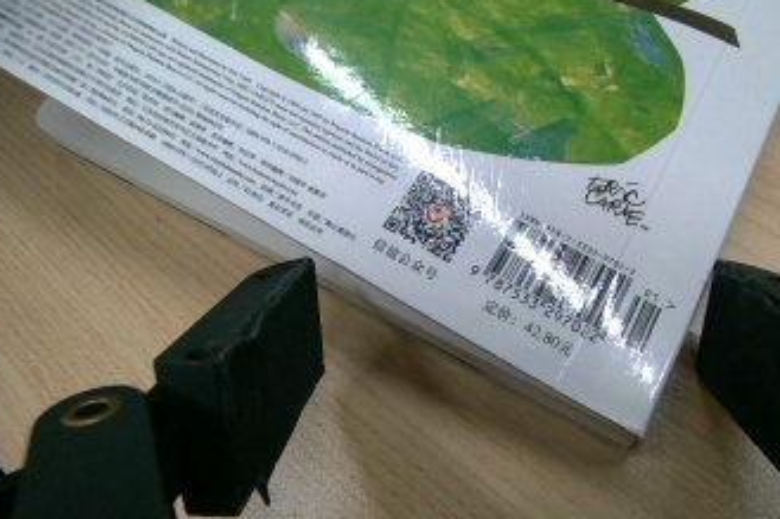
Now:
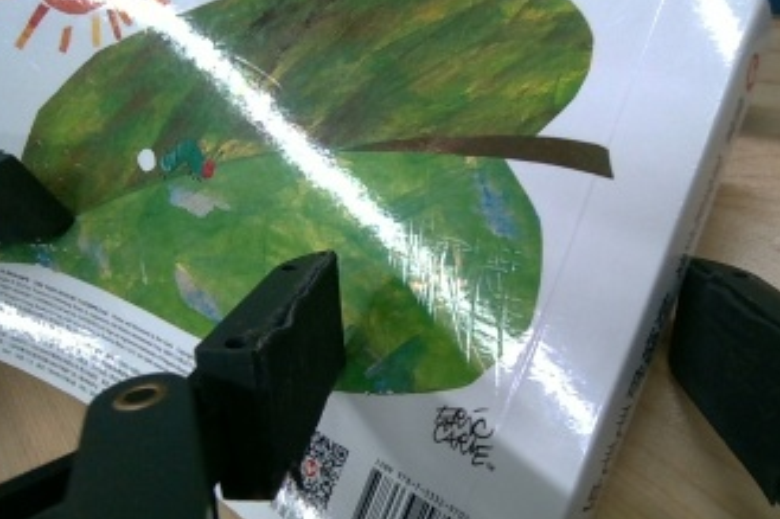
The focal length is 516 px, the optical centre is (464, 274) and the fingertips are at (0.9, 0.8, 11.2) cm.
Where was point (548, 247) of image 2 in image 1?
[689, 80]
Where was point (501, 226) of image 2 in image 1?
[649, 56]
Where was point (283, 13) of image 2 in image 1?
out of view
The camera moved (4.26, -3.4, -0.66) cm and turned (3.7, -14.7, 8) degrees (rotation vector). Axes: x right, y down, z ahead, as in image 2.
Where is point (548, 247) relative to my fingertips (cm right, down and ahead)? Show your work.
Match in image 1: (689, 80)
Lens distortion: small
With the camera's turn undone = (689, 80) rotated by (-3.7, 14.7, -8) degrees = (828, 48)
Shift in x = 828 - 548 = 280 px
Pixels from centre = 828 - 464 = 364 px
Depth = (focal length * move right - pixels from centre * move ahead) / shift = (516 * 4.26 - 364 * (-0.66)) / 280 = (2198.16 - (-240.24)) / 280 = 2438.4 / 280 = 8.7 cm
Right of the camera = (x - centre x) * depth / focal length = (548 - 464) * 8.7 / 516 = 1.4 cm
Down from the camera = (y - centre y) * depth / focal length = (247 - 274) * 8.7 / 516 = -0.5 cm
Offset = (right, down, depth) - fingertips = (1.4, -0.5, 8.7) - (0.9, 0.8, 11.2) = (0.5, -1.3, -2.5) cm
Between the fingers? no
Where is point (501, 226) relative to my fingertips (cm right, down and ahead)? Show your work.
Match in image 1: (649, 56)
Lens distortion: small
With the camera's turn undone = (649, 56) rotated by (-3.7, 14.7, -8) degrees = (773, 34)
Shift in x = 773 - 501 = 272 px
Pixels from centre = 773 - 464 = 309 px
Depth = (focal length * move right - pixels from centre * move ahead) / shift = (516 * 4.26 - 309 * (-0.66)) / 272 = (2198.16 - (-203.94)) / 272 = 2402.1 / 272 = 8.8 cm
Right of the camera = (x - centre x) * depth / focal length = (501 - 464) * 8.8 / 516 = 0.6 cm
Down from the camera = (y - centre y) * depth / focal length = (226 - 274) * 8.8 / 516 = -0.8 cm
Offset = (right, down, depth) - fingertips = (0.6, -0.8, 8.8) - (0.9, 0.8, 11.2) = (-0.3, -1.6, -2.4) cm
Between the fingers? no
